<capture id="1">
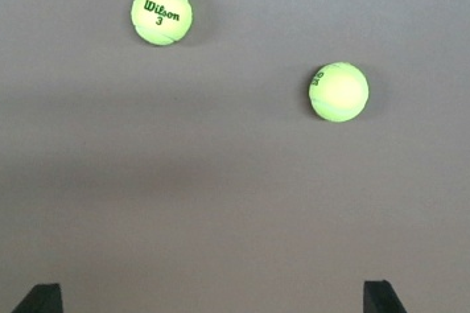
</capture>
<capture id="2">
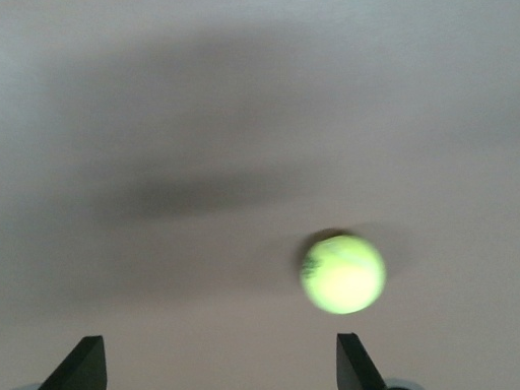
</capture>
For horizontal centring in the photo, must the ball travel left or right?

left

